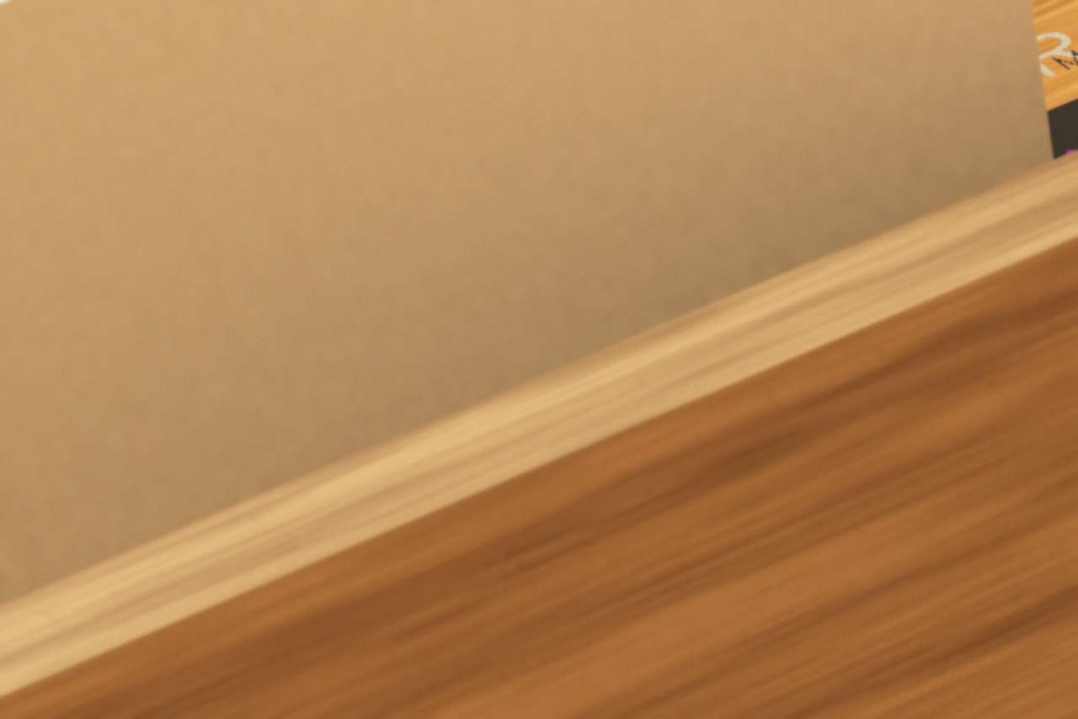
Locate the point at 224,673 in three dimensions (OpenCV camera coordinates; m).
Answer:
(-0.042, 0.042, 0.510)

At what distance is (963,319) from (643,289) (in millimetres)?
84

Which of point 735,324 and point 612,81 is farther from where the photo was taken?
point 612,81

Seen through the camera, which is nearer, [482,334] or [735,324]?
[735,324]

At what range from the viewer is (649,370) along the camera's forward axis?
531mm

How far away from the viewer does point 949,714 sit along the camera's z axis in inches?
22.39

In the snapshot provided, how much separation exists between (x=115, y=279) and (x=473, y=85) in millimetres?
66

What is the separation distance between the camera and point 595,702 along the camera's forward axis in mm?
539

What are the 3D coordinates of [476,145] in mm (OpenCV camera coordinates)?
(-10, -33, 593)

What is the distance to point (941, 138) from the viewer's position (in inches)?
23.49

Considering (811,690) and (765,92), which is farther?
(765,92)

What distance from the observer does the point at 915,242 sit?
1.791 ft

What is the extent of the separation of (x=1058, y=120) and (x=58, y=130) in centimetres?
30.0

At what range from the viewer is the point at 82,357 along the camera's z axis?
61.0cm

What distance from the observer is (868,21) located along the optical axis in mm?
585

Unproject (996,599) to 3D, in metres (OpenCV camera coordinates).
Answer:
(0.067, 0.035, 0.563)

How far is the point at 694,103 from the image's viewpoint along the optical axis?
0.59 meters

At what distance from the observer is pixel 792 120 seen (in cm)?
59.4

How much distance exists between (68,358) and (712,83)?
4.41 inches

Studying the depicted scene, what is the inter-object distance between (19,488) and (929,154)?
0.16m

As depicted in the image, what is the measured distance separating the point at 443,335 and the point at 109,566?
10.9cm
